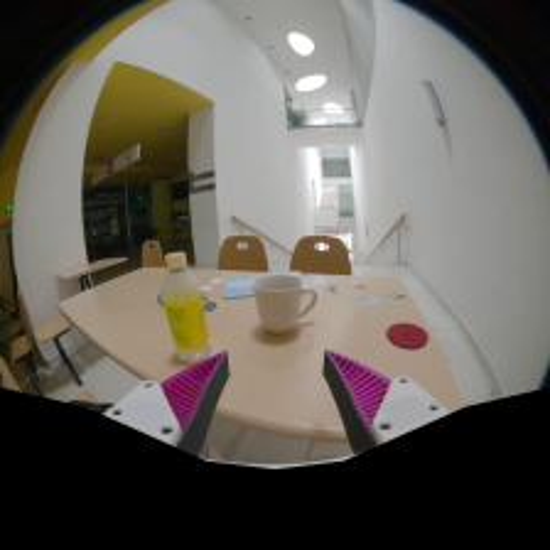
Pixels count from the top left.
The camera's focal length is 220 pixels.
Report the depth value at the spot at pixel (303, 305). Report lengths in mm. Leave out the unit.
506
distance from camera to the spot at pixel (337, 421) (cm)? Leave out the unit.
19.2
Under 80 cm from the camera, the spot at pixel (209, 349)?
yes
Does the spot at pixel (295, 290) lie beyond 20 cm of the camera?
yes
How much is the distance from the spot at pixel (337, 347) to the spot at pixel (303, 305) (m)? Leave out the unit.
0.181
